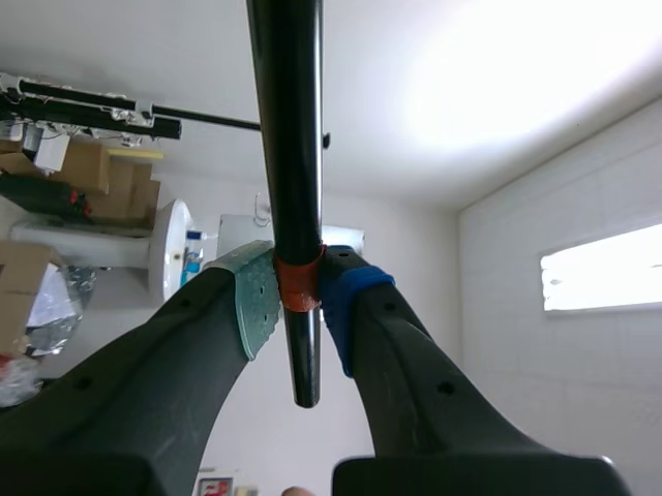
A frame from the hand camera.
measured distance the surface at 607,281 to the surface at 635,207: 0.29 m
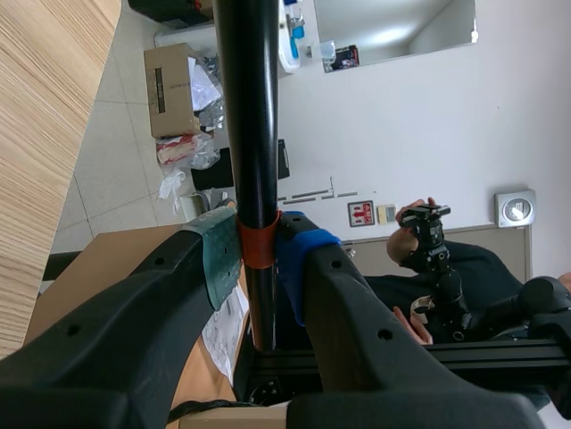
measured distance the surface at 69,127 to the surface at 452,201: 2.19 m
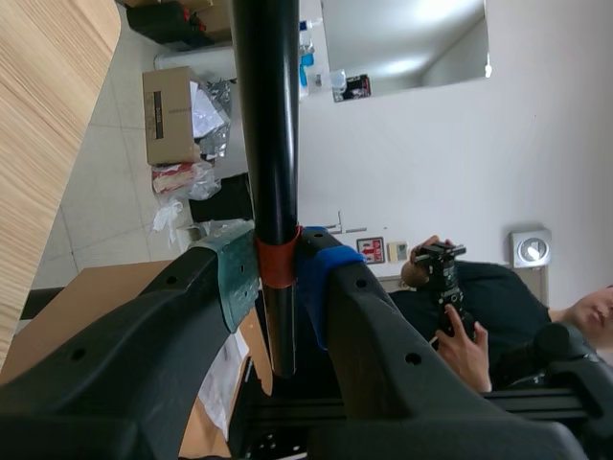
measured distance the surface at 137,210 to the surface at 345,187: 1.14 m
